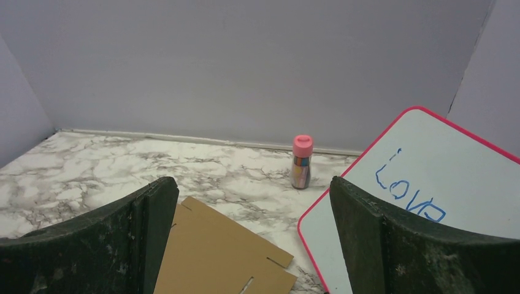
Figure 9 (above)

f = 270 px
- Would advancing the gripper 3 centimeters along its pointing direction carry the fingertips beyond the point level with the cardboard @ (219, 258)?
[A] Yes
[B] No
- B
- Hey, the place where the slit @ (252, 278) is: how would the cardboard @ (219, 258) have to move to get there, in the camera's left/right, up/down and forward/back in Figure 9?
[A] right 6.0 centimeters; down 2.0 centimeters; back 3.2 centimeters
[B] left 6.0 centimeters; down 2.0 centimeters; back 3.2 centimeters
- A
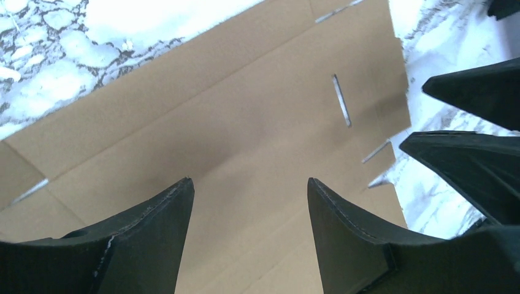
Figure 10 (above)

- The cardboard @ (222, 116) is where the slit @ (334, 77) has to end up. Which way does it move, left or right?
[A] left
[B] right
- A
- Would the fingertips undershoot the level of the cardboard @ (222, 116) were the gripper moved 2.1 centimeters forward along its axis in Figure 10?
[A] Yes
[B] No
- A
